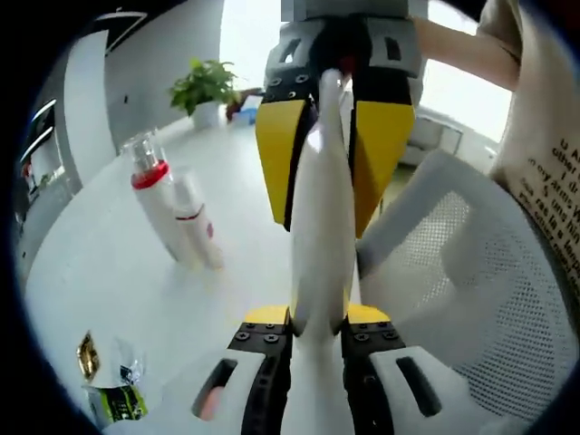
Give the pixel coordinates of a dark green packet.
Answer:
(113, 401)

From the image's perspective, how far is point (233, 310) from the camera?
0.173 metres

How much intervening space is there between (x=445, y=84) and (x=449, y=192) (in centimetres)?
254.1

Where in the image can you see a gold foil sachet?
[87,355]

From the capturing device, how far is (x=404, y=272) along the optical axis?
0.677ft

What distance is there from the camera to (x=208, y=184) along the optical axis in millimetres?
350

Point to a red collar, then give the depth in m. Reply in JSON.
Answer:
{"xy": [151, 176], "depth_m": 0.128}

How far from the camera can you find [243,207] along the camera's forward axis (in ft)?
0.977

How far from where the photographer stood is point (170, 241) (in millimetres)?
172

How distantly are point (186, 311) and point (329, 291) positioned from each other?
184 mm

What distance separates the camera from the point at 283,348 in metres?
0.066

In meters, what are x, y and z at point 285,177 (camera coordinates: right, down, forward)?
(-0.008, -0.015, 0.062)

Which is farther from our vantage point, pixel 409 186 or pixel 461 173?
pixel 409 186

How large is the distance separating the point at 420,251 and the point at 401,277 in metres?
0.041

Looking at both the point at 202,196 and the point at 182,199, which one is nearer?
the point at 182,199

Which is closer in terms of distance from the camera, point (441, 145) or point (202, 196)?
point (202, 196)

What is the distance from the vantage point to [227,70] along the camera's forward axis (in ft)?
2.072

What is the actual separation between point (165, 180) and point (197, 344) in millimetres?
163

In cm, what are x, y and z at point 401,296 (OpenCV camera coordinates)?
(11.3, 9.0, 20.3)

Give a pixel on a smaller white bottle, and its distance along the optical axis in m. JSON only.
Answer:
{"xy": [197, 222], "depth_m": 0.158}

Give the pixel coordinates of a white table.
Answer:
(109, 272)

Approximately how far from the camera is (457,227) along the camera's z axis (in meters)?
0.153
